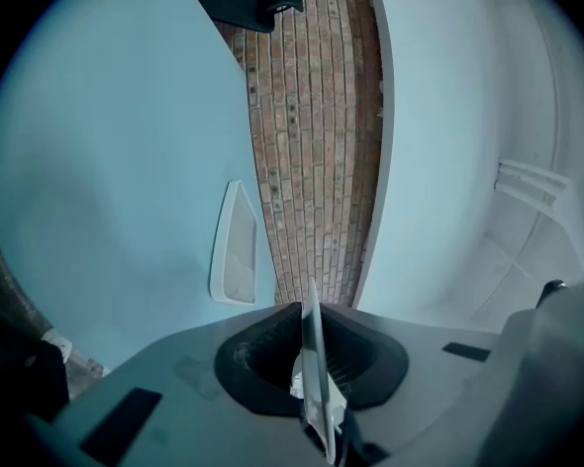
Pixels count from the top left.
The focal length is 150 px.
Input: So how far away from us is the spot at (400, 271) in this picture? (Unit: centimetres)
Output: I'd say 99.5 centimetres.
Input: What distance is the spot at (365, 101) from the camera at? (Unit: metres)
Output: Roughly 0.553 metres.
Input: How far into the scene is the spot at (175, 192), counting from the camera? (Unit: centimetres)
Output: Roughly 18.6 centimetres.
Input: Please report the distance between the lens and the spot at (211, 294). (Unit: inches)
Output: That's 9.9 inches.
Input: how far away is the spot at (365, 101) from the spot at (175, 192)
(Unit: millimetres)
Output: Around 896 millimetres, point to point.
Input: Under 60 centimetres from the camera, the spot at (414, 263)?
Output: nope
